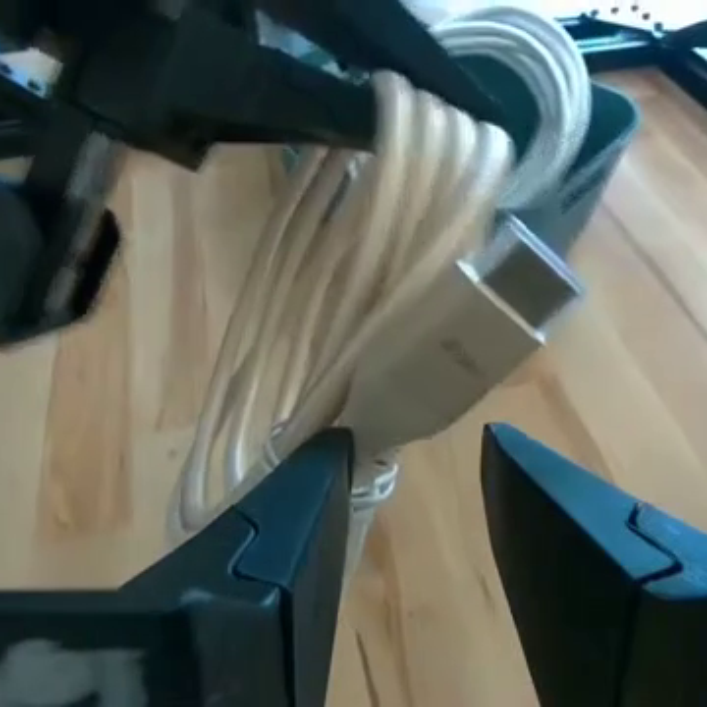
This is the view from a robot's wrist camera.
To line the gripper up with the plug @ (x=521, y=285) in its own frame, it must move 3.3 cm up.
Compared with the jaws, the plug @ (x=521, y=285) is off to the right.
